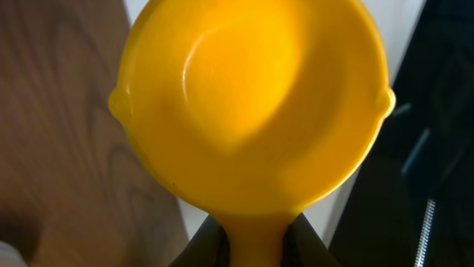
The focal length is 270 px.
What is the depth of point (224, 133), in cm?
9.4
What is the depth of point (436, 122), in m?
2.563
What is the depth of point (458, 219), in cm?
246.8
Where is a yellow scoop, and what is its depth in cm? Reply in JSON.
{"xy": [252, 98], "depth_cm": 9.6}
